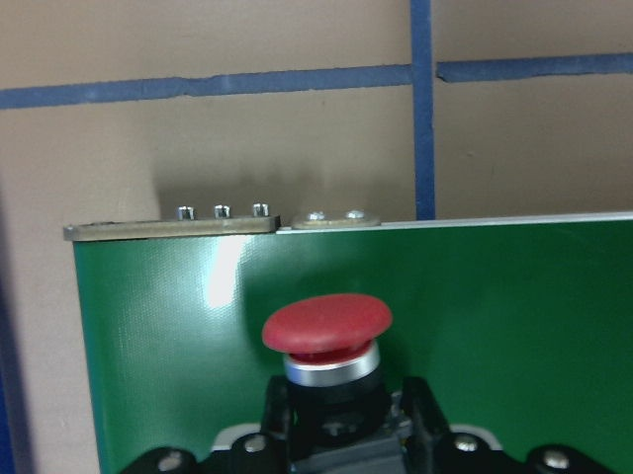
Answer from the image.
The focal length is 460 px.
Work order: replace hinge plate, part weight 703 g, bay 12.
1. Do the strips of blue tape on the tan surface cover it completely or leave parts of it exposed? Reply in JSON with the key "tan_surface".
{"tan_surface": "partly exposed"}
2. which one is more distant the surface at (2, 149) or the surface at (187, 360)
The surface at (2, 149)
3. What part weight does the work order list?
The work order lists a part weight of 703 g.
4. What's the distance to the surface at (169, 228) from the camera position? (in metres) Round it.
0.17 m
5. Which one is less deep in the scene, the surface at (467, 339) or the surface at (252, 178)?
The surface at (467, 339)
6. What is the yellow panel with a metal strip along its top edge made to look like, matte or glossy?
The panel is green rather than yellow, and it looks glossy.
7. How far away does the red button near (326, 324) sit from the point where this was shot? (in metres) Round it.
0.14 m
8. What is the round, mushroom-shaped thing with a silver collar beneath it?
It is a push button, like the kind used for an emergency stop.
